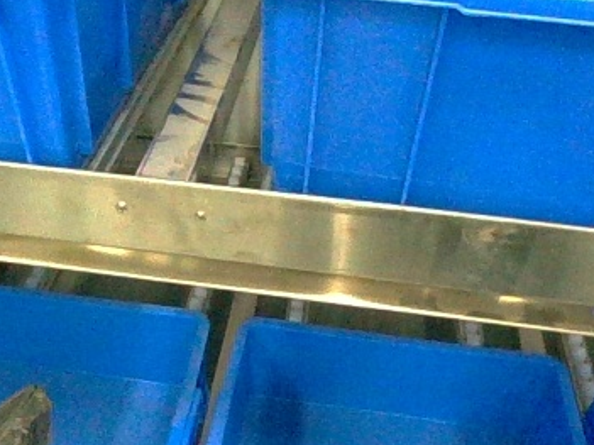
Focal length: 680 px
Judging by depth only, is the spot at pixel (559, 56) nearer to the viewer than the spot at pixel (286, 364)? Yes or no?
yes
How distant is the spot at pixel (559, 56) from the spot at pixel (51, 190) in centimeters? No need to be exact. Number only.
31
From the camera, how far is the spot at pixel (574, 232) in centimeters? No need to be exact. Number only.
38
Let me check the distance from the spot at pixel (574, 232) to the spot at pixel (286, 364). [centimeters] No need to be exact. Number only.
56
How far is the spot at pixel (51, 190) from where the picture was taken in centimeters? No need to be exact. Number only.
42
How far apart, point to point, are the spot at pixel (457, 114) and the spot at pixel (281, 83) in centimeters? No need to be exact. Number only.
11
